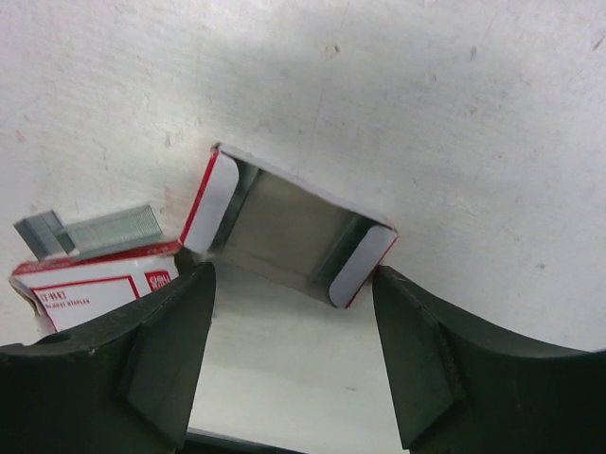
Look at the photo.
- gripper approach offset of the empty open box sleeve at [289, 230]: 7 millimetres
